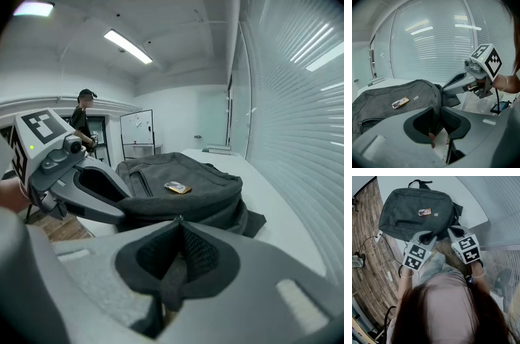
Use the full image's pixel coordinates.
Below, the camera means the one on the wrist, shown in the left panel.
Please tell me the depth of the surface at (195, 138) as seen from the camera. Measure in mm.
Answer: 2912
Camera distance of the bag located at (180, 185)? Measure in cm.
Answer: 28.4
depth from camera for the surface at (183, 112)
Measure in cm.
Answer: 281.3
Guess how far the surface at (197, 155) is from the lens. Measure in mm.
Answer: 828
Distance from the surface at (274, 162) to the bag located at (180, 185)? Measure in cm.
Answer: 47.8
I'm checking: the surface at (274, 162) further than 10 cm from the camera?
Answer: Yes
